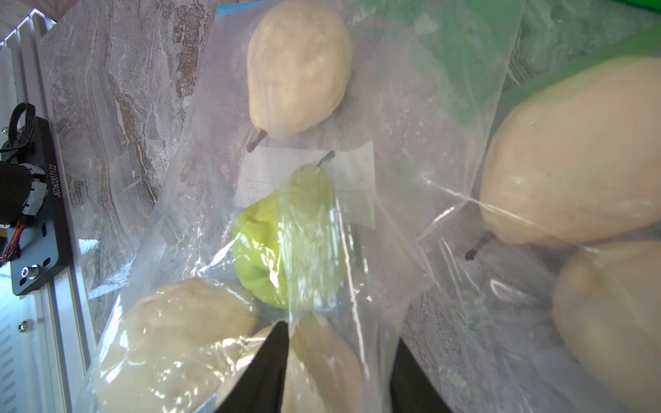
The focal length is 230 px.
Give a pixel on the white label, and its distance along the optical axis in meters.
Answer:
(277, 166), 0.200 meters

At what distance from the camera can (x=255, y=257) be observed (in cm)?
13.5

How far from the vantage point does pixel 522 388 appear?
13.1cm

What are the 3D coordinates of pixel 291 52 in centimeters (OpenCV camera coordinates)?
(-2.3, -8.4, 13.9)

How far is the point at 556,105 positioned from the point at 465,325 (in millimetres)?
119

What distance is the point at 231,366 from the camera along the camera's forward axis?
12.4cm

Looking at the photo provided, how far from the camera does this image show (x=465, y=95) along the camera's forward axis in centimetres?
16.9

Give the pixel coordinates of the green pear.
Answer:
(286, 247)

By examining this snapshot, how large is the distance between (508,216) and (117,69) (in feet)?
1.380

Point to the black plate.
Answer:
[35, 214]

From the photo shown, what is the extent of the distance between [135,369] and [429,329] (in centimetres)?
17.1

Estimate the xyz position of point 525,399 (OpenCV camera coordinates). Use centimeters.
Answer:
(10.9, 10.3, 13.0)

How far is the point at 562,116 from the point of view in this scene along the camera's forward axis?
0.098 meters

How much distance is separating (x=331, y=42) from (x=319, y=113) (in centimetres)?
3.9

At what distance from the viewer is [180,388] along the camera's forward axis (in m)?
0.120

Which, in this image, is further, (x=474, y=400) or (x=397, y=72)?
(x=397, y=72)

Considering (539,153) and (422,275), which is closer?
(539,153)

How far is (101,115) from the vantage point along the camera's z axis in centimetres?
27.5

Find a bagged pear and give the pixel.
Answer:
(314,361)

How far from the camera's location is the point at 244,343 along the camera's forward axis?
5.20 inches

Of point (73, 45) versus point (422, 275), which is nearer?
point (422, 275)
